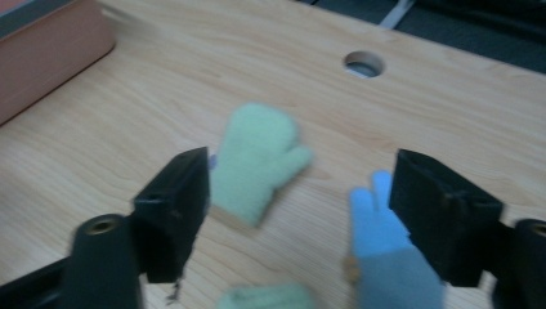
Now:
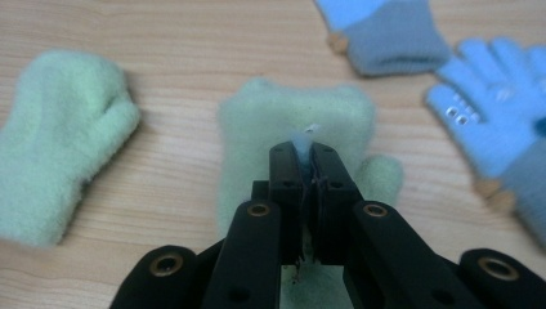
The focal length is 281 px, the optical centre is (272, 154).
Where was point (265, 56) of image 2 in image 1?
[286, 251]
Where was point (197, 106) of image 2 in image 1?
[213, 282]
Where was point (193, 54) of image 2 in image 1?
[229, 223]
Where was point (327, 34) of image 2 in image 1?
[348, 249]
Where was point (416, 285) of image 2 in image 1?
on the gripper
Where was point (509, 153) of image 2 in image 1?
out of view
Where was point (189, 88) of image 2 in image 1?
[214, 258]
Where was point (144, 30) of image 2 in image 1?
hidden
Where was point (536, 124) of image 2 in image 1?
out of view
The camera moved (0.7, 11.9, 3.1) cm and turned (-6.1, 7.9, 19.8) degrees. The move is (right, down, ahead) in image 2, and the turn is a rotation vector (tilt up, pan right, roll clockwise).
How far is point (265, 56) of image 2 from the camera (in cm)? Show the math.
In image 1: (286, 251)
Lens distortion: small
With the camera's turn undone = (286, 251) rotated by (6.1, -7.9, -19.8) degrees = (274, 215)
Disparity in y = 215 − 56 = 159 px
Pixels from centre = 215 − 154 = 61 px
Depth = (focal length × move down − pixels from centre × move ahead) ÷ disparity = (281 × 11.9 − 61 × 3.1) ÷ 159 = (3343.9 − 189.1) ÷ 159 = 3154.8 ÷ 159 = 19.8 cm
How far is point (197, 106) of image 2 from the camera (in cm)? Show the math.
In image 1: (213, 282)
Lens distortion: small
With the camera's turn undone = (213, 282) rotated by (6.1, -7.9, -19.8) degrees = (217, 269)
Disparity in y = 269 − 106 = 163 px
Pixels from centre = 269 − 154 = 115 px
Depth = (focal length × move down − pixels from centre × move ahead) ÷ disparity = (281 × 11.9 − 115 × 3.1) ÷ 163 = (3343.9 − 356.5) ÷ 163 = 2987.4 ÷ 163 = 18.3 cm
